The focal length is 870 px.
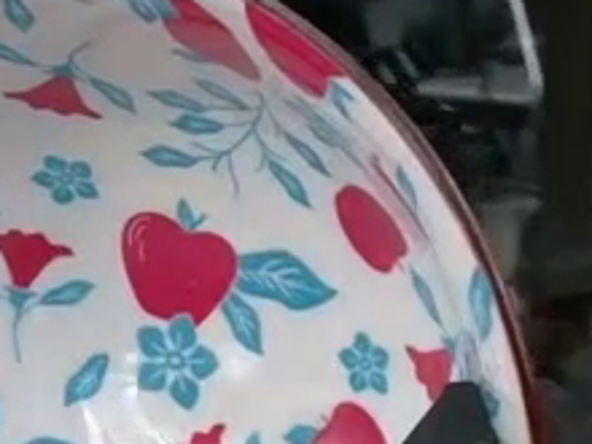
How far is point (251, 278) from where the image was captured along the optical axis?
0.489 ft

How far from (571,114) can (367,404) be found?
1.740 feet

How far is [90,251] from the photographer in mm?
160

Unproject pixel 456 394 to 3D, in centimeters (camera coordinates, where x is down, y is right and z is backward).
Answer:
(2.0, 1.9, -9.8)

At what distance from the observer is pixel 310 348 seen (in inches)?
5.68

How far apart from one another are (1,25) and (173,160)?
0.031 meters

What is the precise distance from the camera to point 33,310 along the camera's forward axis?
164 mm

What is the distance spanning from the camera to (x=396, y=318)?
0.430 feet

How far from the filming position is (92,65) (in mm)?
138

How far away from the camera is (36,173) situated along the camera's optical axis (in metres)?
0.155

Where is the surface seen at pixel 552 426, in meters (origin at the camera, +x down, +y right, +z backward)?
(0.021, 0.027, -0.086)

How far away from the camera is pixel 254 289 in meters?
0.149

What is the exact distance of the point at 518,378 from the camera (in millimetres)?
86

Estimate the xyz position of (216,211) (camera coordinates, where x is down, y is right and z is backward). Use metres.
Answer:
(-0.002, -0.012, -0.148)
